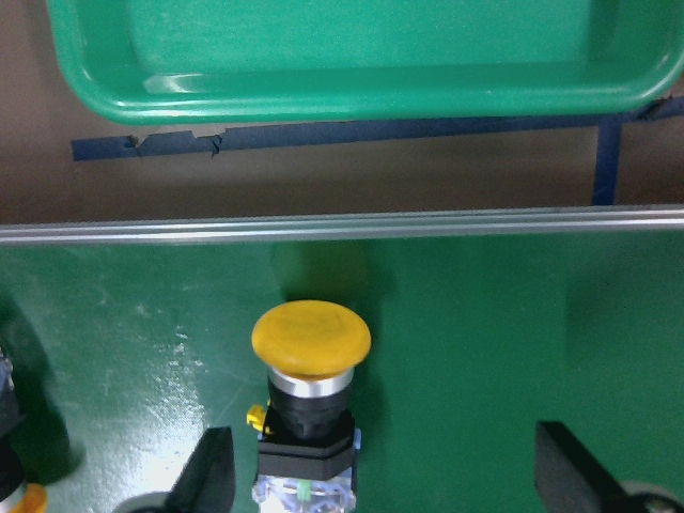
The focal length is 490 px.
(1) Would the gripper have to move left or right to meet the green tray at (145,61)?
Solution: left
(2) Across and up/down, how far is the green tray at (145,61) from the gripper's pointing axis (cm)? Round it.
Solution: left by 10 cm, up by 14 cm
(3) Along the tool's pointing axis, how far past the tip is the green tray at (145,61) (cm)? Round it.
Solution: 7 cm
